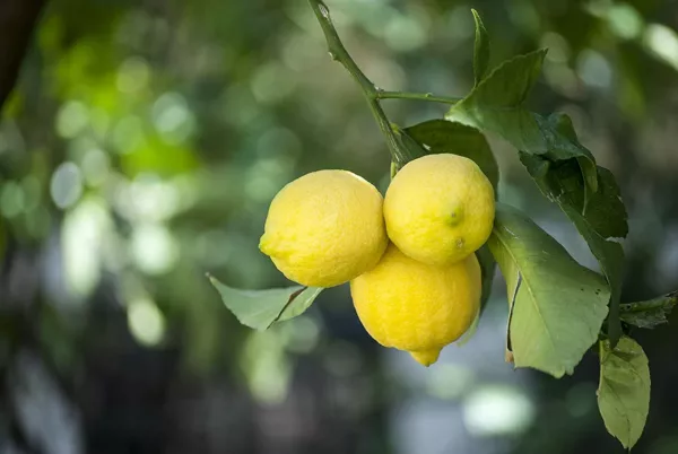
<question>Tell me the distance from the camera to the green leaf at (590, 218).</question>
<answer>It's roughly 67.9 centimeters from the lens.</answer>
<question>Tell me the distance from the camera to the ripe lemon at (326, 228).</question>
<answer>It's roughly 66.8 centimeters from the lens.</answer>
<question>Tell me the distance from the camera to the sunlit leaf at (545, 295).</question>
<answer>It's roughly 63.2 centimeters from the lens.</answer>
